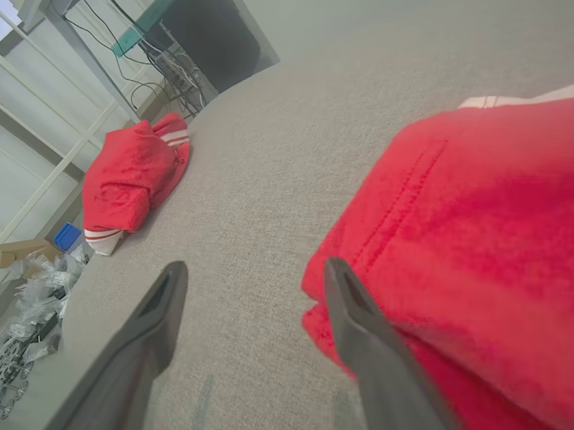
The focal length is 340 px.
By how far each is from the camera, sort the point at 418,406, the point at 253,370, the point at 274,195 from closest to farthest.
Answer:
the point at 418,406 < the point at 253,370 < the point at 274,195

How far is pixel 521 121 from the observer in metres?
0.124

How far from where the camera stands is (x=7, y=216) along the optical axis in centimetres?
191.1

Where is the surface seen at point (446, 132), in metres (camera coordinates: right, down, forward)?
(0.057, -0.029, 0.131)

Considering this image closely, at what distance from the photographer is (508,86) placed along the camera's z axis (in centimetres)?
20.4

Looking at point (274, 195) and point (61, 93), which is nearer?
point (274, 195)

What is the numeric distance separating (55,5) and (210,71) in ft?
2.006

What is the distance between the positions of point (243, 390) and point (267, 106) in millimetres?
302

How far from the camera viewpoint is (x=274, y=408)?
17.0 cm

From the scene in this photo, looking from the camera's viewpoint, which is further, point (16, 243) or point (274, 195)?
point (16, 243)

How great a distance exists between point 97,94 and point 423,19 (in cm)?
252.3

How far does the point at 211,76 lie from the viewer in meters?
1.535

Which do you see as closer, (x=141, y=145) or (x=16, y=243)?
(x=141, y=145)

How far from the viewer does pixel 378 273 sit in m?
0.106

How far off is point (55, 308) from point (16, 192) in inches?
48.11

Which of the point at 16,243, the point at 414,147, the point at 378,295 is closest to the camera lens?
the point at 378,295

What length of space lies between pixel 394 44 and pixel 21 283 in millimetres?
2201

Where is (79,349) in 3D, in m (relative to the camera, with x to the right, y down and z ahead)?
(-0.226, 0.146, 0.339)

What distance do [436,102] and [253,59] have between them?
5.813 feet

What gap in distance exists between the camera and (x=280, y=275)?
0.705ft

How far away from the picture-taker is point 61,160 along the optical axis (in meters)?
2.085

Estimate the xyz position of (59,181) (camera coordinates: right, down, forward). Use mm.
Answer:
(-1467, -223, 2079)

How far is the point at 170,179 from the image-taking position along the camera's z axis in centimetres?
39.8
